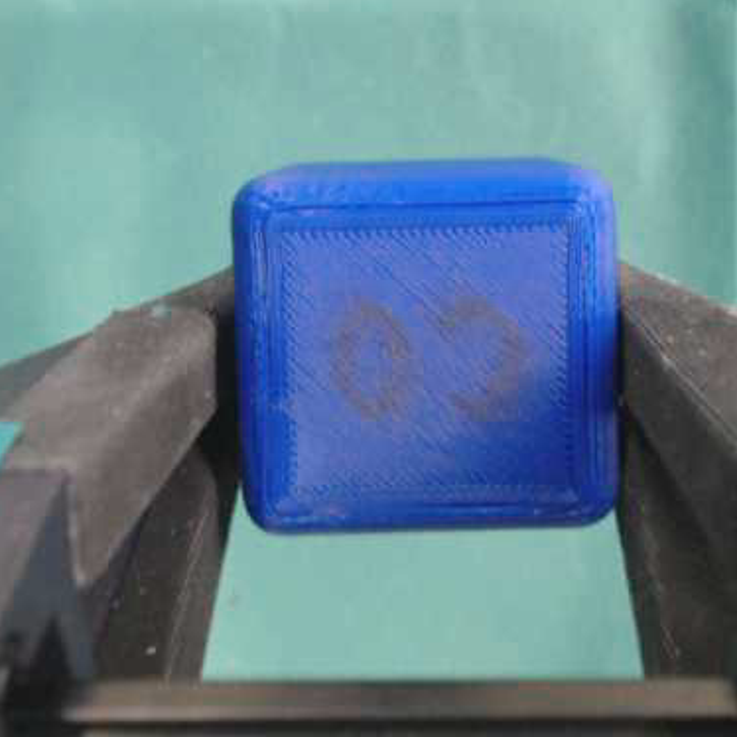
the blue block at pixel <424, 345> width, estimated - 4 cm.
